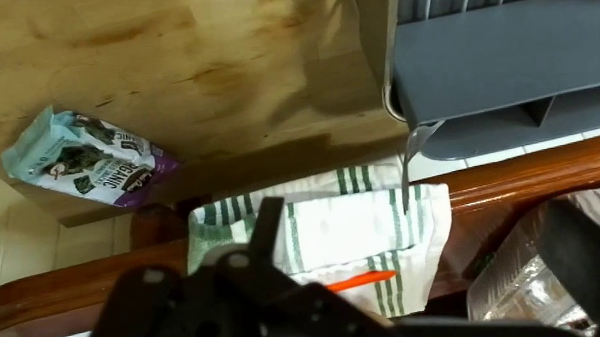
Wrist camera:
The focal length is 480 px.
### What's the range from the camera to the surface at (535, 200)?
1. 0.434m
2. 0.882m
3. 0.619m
1.

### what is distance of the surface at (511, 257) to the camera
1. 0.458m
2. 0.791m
1.

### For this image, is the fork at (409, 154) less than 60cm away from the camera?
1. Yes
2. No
1.

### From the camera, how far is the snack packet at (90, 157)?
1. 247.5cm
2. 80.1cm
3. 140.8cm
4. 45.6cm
4.

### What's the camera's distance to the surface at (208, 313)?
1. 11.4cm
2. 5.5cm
1.

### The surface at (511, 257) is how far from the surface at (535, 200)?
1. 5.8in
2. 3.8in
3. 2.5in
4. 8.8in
3.

